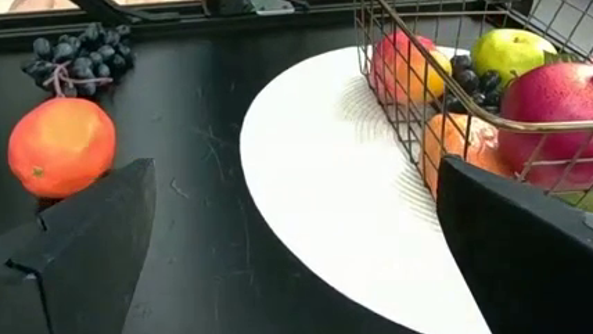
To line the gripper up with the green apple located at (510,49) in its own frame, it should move 21.1 cm to the right and 3.9 cm down.
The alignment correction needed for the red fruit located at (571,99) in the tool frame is 15.9 cm to the right and 2.8 cm down.
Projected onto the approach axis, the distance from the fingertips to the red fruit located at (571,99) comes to 13.5 cm.
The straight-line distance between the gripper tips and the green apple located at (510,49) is 36.7 cm.
